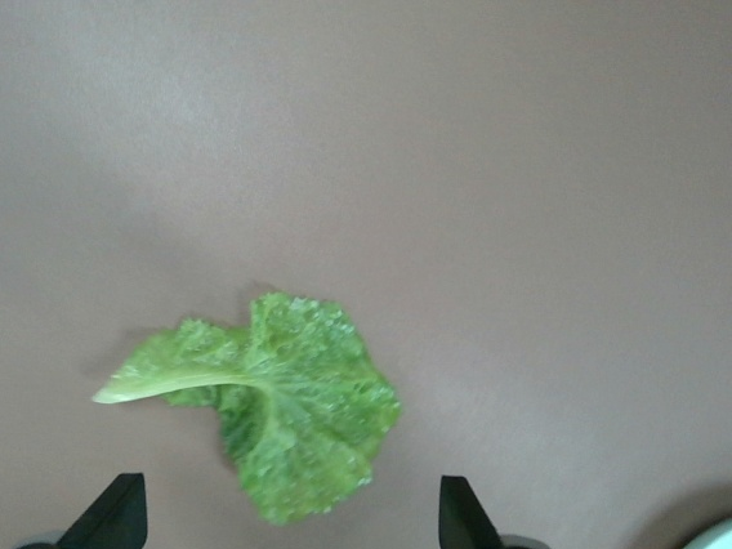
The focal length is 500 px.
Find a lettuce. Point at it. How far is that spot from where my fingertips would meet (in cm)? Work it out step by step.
Where the fingertips would meet: at (292, 503), depth ≈ 16.4 cm
Lettuce: at (300, 398), depth ≈ 30.0 cm
Ahead = object depth − fingertip depth = 30.0 − 16.4 = 13.6 cm
Right of the fingertips ≈ -0.3 cm
Down from the fingertips ≈ -1.2 cm
Straight-line distance = √(ahead² + right² + down²) = √(13.6² + (-0.3)² + (-1.2)²) = 13.7 cm
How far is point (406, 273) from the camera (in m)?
0.313
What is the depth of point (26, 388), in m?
0.291
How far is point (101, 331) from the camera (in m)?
0.294
